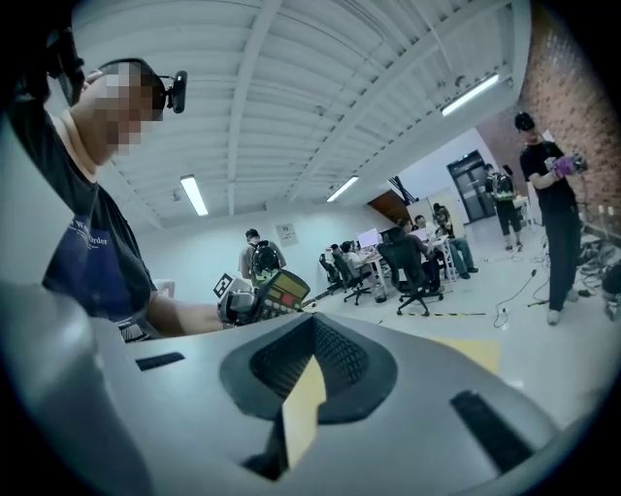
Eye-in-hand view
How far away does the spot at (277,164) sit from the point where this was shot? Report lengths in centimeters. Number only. 250.6
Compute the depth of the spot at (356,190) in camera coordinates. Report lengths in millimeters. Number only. 4419
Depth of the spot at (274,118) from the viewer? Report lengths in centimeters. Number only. 152.9
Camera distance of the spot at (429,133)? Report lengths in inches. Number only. 84.5
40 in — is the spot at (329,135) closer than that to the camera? No.
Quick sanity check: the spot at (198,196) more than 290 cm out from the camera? No.
